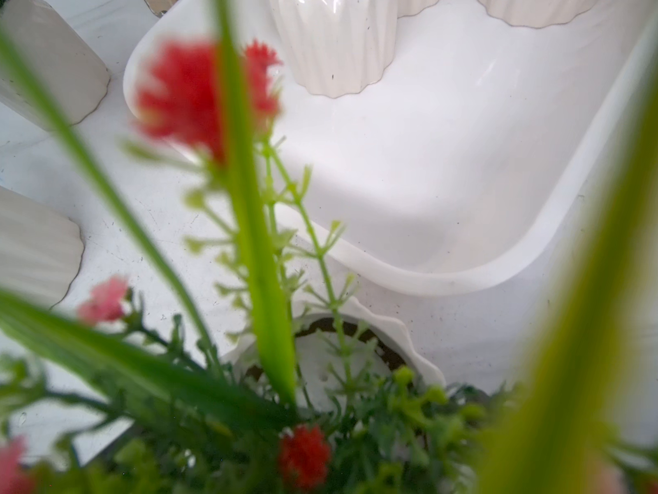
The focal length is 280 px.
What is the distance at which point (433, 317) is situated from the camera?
0.165 meters

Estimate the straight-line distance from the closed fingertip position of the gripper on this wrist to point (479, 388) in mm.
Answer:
100

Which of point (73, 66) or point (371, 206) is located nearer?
point (371, 206)

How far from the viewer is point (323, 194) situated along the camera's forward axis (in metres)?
0.202

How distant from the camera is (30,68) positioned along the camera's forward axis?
0.730ft

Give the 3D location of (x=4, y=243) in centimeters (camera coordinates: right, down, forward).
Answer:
(-20.7, -0.2, 17.5)

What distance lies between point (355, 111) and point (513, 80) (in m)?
0.118

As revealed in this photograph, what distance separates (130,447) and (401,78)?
25.8 centimetres

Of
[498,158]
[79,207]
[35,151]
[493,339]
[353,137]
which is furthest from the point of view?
[35,151]

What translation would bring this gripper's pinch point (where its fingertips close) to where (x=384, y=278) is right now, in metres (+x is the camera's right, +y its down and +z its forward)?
(0.021, -0.039, 0.012)

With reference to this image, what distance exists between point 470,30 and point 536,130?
10.4cm

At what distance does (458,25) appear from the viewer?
234mm

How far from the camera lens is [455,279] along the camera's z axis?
0.329 feet

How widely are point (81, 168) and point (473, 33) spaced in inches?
14.19

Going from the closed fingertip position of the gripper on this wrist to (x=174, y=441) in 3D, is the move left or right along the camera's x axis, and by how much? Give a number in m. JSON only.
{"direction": "left", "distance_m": 0.036}

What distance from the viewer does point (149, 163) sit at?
24.4 centimetres

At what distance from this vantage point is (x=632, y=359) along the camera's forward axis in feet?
0.468

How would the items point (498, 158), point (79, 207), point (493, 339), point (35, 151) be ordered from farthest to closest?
point (35, 151) > point (79, 207) > point (498, 158) > point (493, 339)

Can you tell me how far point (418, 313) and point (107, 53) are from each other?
1.361 feet

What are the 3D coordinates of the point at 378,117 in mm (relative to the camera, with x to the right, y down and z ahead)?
(38, -94, 216)

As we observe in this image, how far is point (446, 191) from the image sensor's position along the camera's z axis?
18.6 centimetres

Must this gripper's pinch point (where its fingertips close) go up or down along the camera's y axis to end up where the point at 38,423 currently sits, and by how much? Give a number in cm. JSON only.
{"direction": "down", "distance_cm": 5.9}

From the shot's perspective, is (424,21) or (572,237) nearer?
(572,237)

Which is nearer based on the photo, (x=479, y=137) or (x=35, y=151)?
(x=479, y=137)

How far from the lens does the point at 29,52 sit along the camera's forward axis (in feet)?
0.739

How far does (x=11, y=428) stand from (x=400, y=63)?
378 millimetres

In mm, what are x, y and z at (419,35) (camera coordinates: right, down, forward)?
(78, -170, 238)
